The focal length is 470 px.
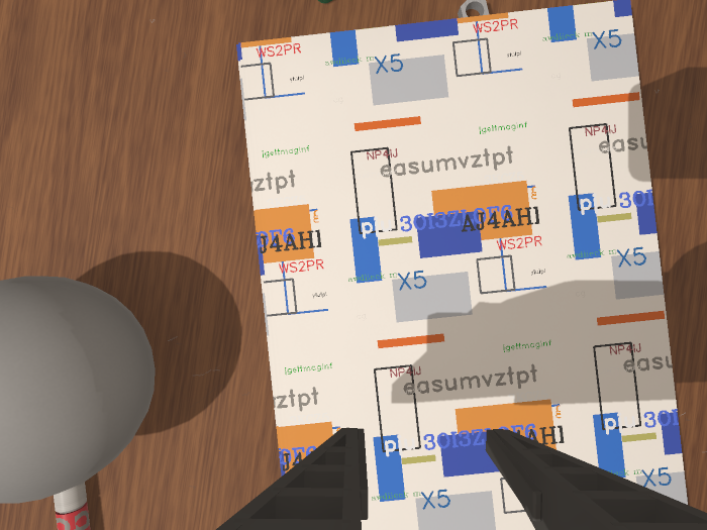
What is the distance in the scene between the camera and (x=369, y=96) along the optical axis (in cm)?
16.6

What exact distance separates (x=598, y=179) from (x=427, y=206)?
0.198ft

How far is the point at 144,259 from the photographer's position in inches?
7.05

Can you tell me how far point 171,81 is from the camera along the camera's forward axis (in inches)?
7.07

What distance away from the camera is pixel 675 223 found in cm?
17.7

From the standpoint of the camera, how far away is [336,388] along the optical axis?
165 millimetres

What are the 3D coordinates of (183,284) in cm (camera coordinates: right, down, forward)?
(-6.5, 0.7, 17.9)

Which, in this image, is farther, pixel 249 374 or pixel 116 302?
pixel 249 374

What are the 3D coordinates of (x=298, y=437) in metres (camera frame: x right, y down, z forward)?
(-0.019, 0.061, 0.165)

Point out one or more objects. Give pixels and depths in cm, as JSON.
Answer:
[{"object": "ball", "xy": [60, 385], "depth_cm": 12.1}, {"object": "nut", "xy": [475, 5], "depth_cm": 17.6}, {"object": "book", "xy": [462, 256], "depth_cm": 16.5}]

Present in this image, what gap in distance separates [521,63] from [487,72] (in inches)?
0.49

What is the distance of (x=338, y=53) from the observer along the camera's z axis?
0.545 ft

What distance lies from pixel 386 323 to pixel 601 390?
0.078 m

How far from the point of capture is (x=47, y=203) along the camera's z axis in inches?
7.07

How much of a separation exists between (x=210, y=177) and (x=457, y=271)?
0.099m

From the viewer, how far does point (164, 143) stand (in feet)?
0.589
